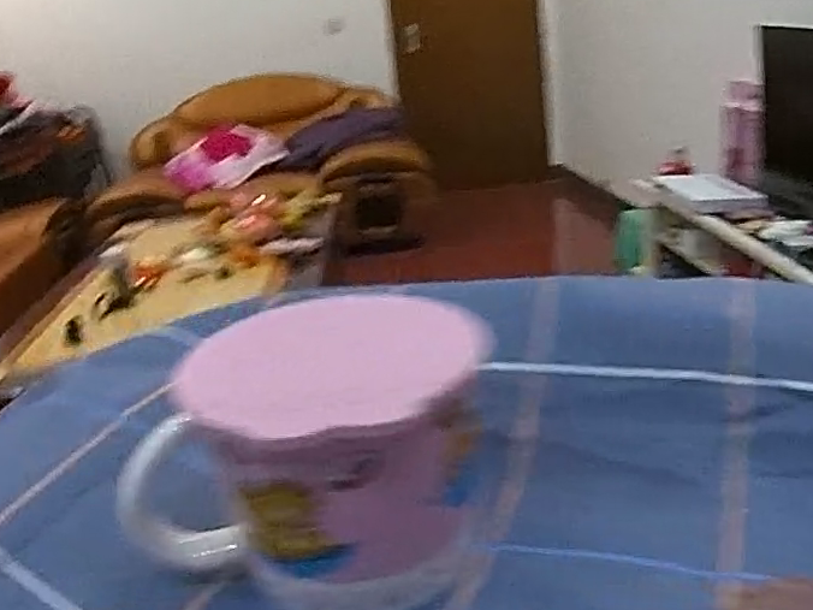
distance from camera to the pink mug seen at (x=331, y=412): 0.20 m
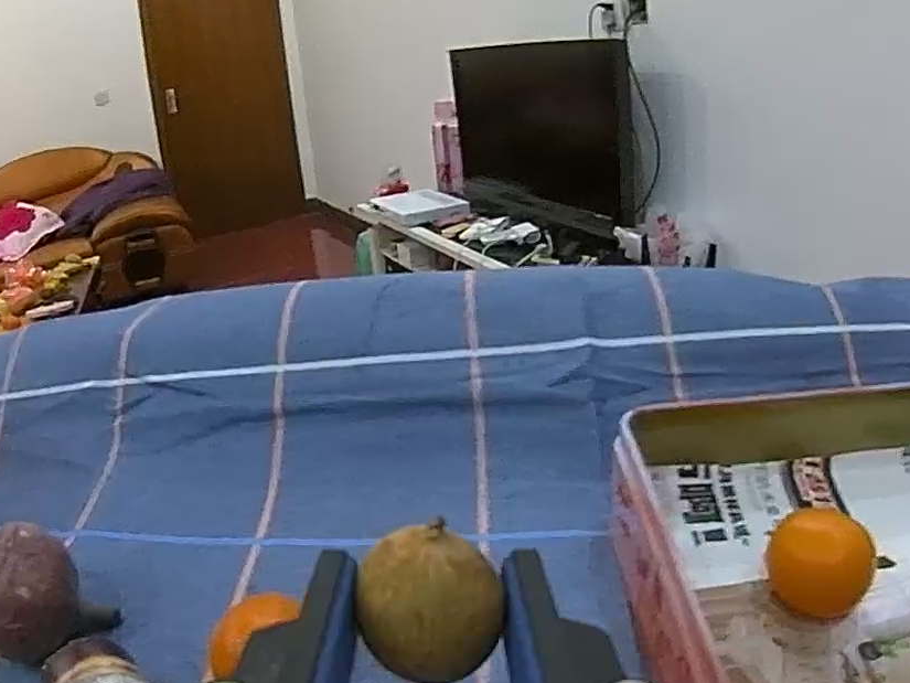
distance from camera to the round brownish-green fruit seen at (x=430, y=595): 0.11 m
